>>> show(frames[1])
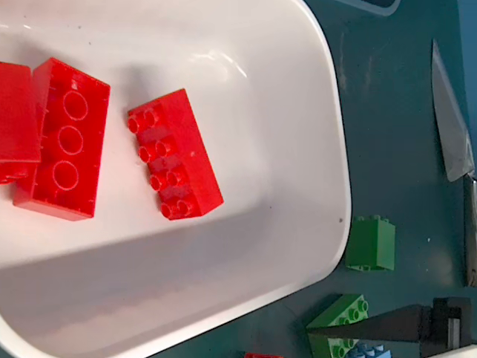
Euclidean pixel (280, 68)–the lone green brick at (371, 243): 173 mm
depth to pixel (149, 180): 292 mm
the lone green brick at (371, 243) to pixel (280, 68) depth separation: 90 mm
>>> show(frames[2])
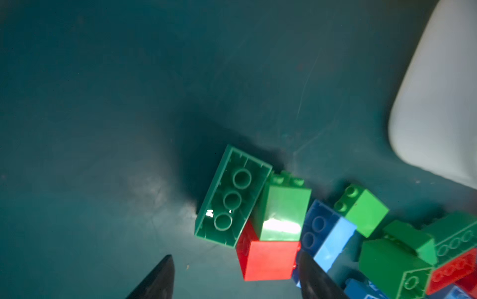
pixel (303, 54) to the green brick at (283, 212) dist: 107 mm
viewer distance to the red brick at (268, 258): 120 mm
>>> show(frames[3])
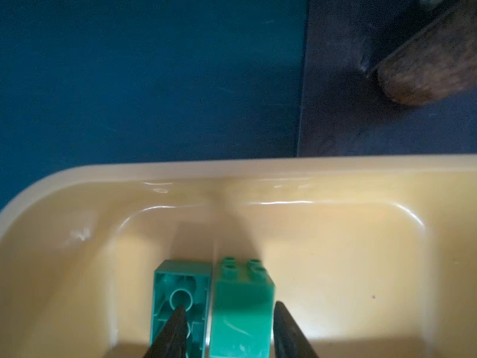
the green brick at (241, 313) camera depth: 92 mm
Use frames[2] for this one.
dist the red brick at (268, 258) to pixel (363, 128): 129 mm
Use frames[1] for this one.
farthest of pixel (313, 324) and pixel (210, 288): pixel (313, 324)
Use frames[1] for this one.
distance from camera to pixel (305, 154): 344 mm
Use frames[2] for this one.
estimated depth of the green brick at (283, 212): 115 mm
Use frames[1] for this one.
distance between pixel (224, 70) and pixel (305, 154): 76 mm
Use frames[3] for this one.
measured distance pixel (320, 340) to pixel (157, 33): 221 mm
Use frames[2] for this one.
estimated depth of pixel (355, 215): 151 mm
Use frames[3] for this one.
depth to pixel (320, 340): 131 mm
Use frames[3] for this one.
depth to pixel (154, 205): 126 mm
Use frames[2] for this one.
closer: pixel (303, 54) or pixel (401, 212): pixel (303, 54)
